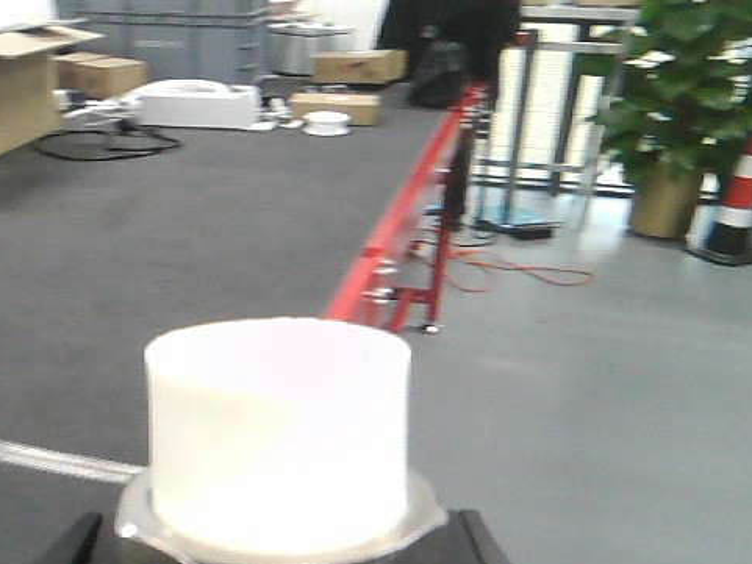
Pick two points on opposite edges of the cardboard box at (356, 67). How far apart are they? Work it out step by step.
True span ≈ 32.4 cm
Edge pixels: (315, 67), (405, 67)
Apparent span = 405 - 315 = 90 px
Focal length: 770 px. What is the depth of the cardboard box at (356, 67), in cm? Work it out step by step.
Distance = focal length × true span / apparent span = 770 × 32.4 / 90 = 277.2 cm
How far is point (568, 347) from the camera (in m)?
2.563
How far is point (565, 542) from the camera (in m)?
1.751
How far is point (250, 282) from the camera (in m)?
1.097
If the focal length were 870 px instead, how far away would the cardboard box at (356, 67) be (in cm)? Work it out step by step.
Distance = focal length × true span / apparent span = 870 × 32.4 / 90 = 313.2 cm
